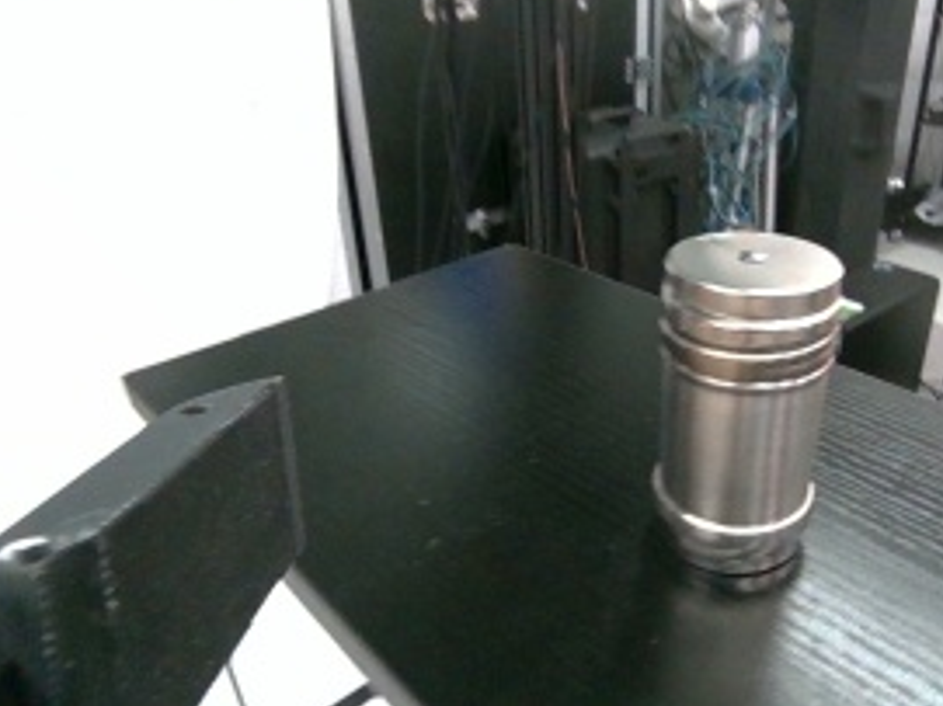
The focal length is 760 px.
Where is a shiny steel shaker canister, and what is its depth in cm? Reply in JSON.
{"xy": [749, 290], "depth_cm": 16.0}
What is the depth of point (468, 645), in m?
0.175
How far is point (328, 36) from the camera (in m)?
1.663
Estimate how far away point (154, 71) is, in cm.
148.8
